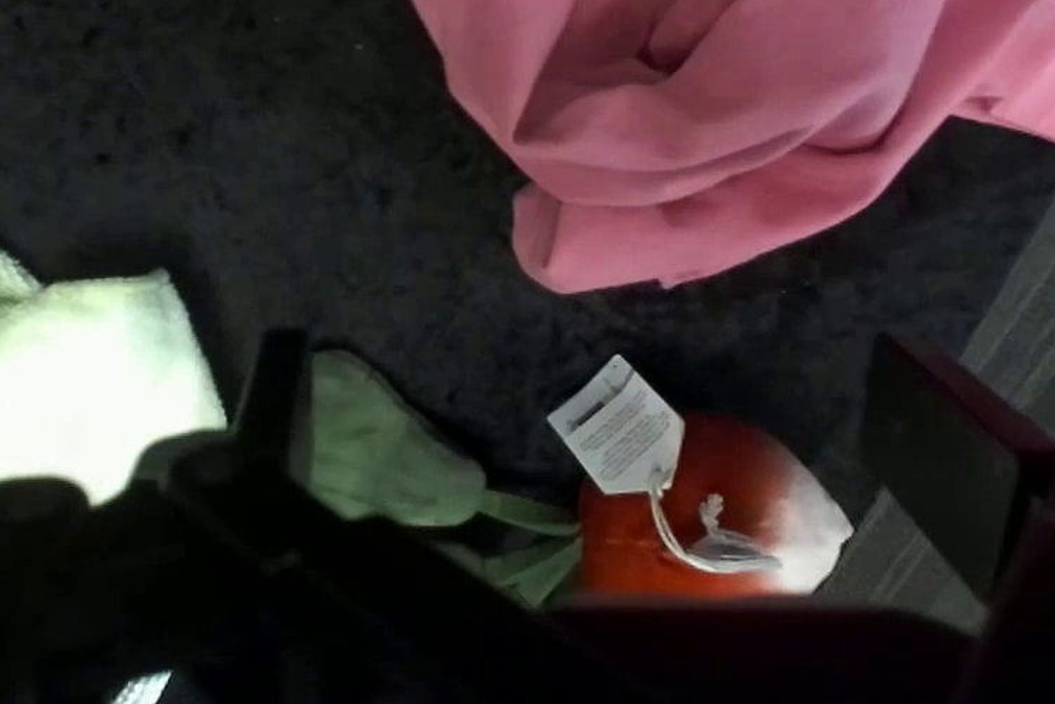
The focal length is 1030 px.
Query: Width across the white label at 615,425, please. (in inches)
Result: 1.3
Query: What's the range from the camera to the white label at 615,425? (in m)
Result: 0.328
